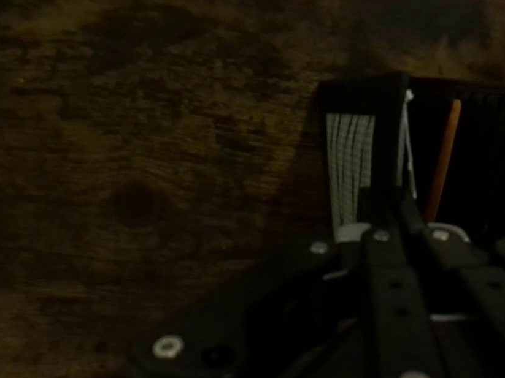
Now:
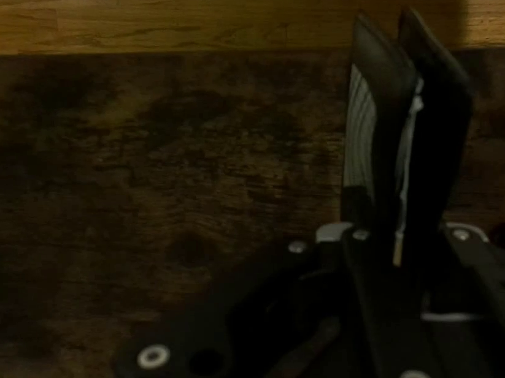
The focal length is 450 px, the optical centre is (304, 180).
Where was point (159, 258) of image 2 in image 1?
[92, 214]
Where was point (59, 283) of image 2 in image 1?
out of view
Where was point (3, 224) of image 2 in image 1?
out of view
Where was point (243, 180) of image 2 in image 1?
[211, 120]
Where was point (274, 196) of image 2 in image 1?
[247, 142]
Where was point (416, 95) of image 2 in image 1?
on the gripper
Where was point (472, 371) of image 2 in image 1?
on the gripper
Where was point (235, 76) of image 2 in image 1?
out of view
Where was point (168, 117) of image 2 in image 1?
[122, 35]
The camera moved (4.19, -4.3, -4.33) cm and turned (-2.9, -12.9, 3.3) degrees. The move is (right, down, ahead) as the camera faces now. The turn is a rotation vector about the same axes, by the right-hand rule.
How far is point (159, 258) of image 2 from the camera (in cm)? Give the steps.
Same point in image 1: (92, 214)
Lens distortion: small
Without the rotation = (92, 214) rotated by (2.9, 12.9, -3.3) degrees = (208, 198)
Disparity in y = 198 − 258 = -60 px
Pixels from centre = 198 − 180 = 18 px
Depth = (focal length × move down − pixels from centre × move ahead) / disparity = (450 × (-4.3) − 18 × (-4.33)) / (-60) = (-1935 − (-77.94)) / (-60) = -1857.06 / (-60) = 31.0 cm
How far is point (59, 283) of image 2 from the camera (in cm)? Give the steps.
Same point in image 1: out of view, so can't triangulate
Depth by eye ≈ 32.2 cm
